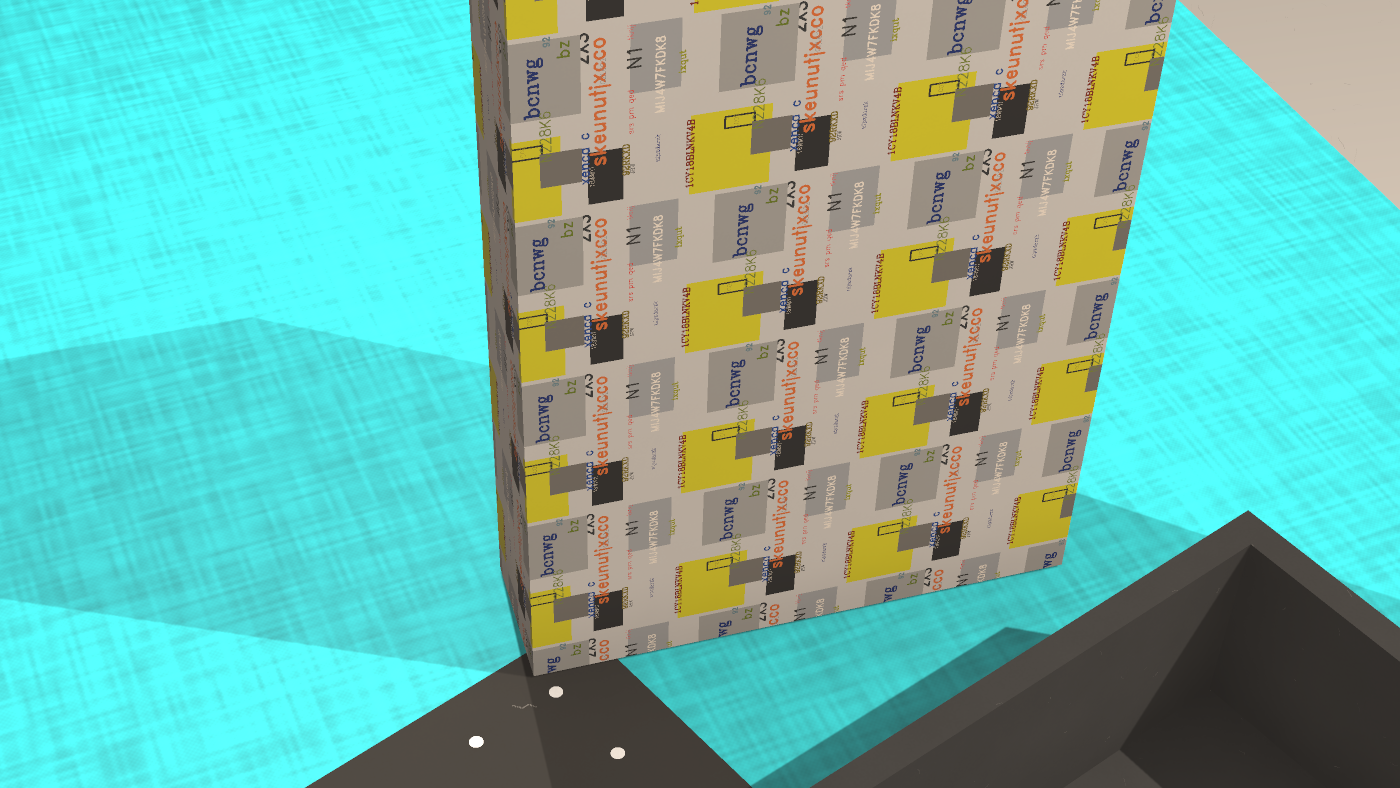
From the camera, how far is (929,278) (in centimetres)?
67.7

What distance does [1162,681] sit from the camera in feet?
2.363

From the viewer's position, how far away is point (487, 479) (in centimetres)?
81.9

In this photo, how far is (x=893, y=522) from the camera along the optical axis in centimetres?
75.0

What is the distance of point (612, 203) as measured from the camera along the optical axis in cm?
62.0

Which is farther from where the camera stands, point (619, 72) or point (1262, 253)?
point (1262, 253)

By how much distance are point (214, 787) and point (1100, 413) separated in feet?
1.188

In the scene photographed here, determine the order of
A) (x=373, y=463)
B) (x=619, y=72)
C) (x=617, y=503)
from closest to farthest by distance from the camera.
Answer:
1. (x=619, y=72)
2. (x=617, y=503)
3. (x=373, y=463)

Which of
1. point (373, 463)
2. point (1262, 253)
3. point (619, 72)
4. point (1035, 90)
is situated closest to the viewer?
point (619, 72)

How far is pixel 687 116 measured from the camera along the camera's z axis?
0.607 meters

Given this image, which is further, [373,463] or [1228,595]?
[373,463]

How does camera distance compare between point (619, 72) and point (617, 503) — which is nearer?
point (619, 72)

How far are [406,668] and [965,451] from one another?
0.203 metres

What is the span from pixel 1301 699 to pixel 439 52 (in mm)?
509

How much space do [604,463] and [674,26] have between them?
0.160m

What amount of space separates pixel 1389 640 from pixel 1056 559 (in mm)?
144

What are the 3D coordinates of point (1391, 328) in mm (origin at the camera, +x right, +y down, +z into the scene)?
(280, -27, 894)

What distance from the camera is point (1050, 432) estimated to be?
74.2 centimetres

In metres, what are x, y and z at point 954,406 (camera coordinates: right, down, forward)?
(0.083, 0.004, 0.720)

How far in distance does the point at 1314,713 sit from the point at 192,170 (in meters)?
0.520

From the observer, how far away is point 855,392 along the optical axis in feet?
2.301

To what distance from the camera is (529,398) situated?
66.2 centimetres

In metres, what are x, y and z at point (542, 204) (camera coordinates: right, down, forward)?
(-0.044, -0.053, 0.613)
